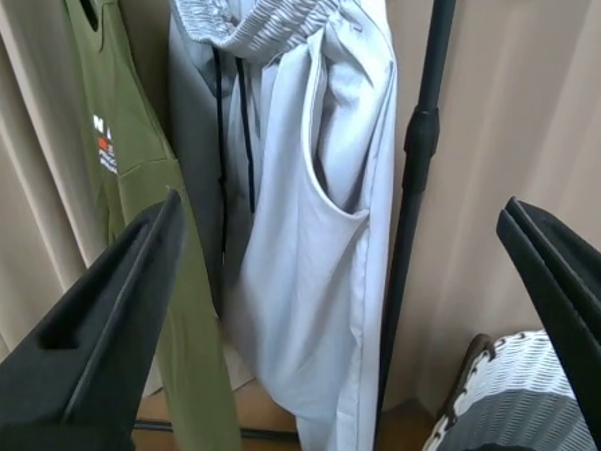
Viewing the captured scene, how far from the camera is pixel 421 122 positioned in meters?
0.43

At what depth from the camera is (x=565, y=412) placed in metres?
0.75

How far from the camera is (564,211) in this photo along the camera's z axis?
2.289 ft

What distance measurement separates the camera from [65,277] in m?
0.85

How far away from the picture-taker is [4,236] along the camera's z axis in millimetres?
769

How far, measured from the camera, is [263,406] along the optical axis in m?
1.01

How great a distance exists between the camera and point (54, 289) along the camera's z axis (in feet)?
2.87
